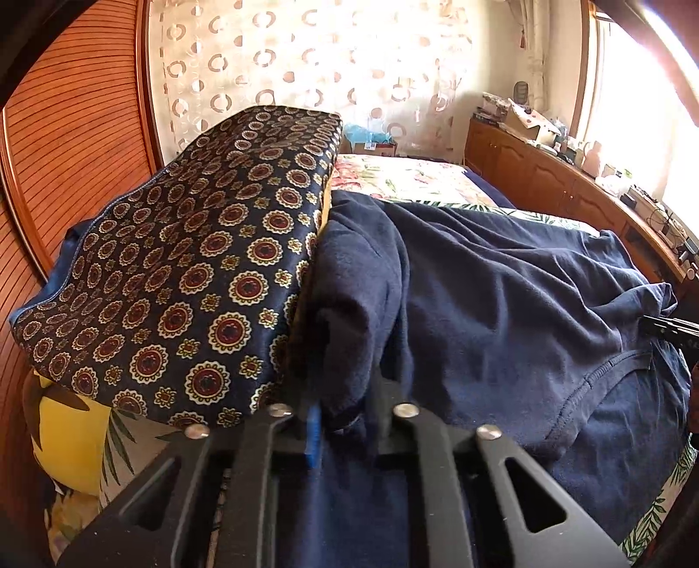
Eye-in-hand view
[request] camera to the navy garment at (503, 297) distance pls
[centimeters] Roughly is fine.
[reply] 16 cm
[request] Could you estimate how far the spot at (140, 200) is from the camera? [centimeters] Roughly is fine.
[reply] 15 cm
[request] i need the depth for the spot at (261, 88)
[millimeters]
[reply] 1347 mm
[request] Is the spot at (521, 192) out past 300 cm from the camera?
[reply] no
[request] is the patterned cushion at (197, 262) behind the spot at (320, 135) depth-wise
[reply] no
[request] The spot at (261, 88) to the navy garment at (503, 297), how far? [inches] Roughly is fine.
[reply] 76 in
